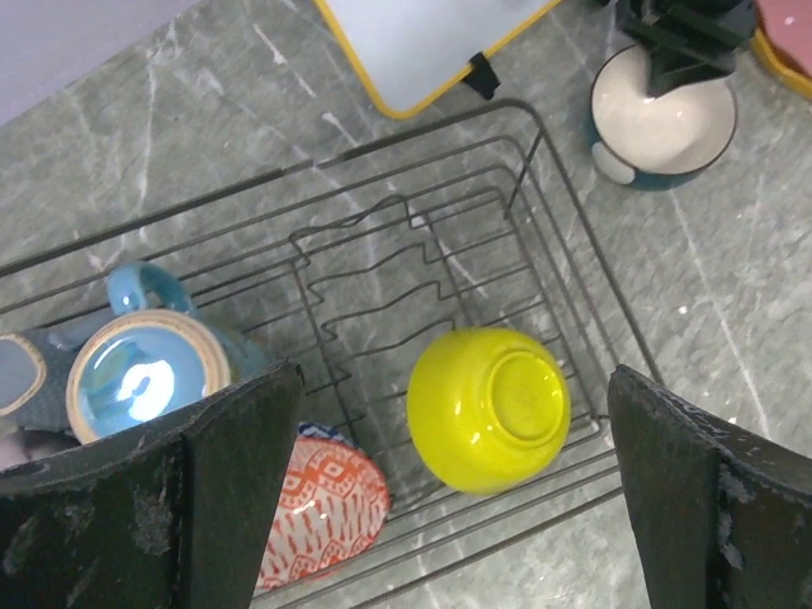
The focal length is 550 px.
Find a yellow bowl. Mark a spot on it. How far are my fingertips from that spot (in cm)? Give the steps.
Where the fingertips would meet: pixel (453, 372), depth ~ 14.9 cm
Yellow bowl: pixel (487, 409), depth ~ 31.8 cm
Forward = object depth - fingertip depth = 31.8 - 14.9 = 16.9 cm
Right of the fingertips ~ 1.3 cm
Down from the fingertips ~ 4.1 cm
Total distance = sqrt(forward**2 + right**2 + down**2) = sqrt(16.9**2 + 1.3**2 + 4.1**2) = 17.4 cm
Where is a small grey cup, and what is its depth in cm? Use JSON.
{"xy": [1, 374], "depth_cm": 30.4}
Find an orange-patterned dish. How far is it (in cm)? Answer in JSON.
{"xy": [327, 508], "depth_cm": 29.6}
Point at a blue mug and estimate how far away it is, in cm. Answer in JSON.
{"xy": [149, 374], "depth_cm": 28.2}
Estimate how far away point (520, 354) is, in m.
0.340
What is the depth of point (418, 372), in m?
0.349
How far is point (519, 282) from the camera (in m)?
0.445
